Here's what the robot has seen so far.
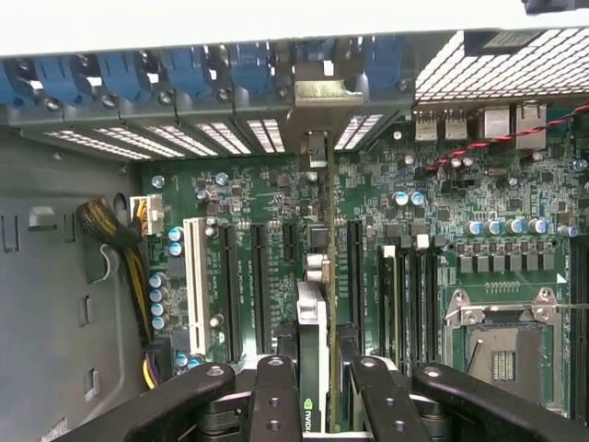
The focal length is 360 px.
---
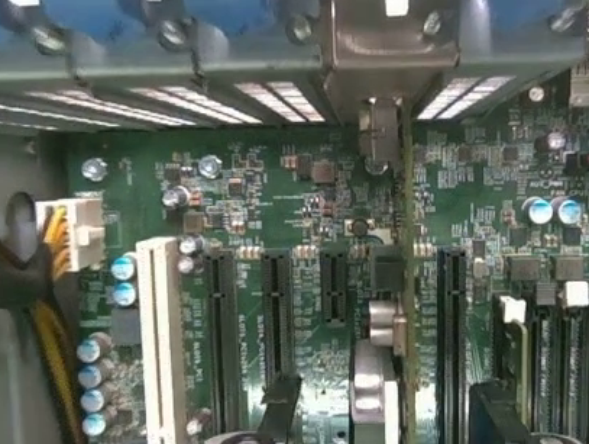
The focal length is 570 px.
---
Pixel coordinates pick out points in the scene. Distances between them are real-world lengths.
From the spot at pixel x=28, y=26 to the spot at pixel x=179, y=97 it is 3.7 centimetres.
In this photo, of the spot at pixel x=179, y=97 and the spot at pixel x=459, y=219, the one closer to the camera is the spot at pixel x=179, y=97.
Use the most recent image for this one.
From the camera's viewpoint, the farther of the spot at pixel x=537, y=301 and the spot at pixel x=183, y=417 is the spot at pixel x=183, y=417.
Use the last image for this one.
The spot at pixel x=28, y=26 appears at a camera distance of 9.4 centimetres.
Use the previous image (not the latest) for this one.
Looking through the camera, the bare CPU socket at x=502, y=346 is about 23.3 centimetres away.
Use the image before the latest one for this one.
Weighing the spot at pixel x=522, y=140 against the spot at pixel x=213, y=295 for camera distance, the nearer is the spot at pixel x=522, y=140.
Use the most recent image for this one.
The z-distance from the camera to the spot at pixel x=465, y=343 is 19.5 centimetres.
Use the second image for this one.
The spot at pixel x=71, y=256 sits 19.0 centimetres from the camera.
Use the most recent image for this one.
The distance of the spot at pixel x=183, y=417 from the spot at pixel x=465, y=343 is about 10.5 centimetres.
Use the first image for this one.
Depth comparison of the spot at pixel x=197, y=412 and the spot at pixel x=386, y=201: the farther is the spot at pixel x=386, y=201.
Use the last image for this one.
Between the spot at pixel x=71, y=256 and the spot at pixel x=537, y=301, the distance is 15.1 centimetres.
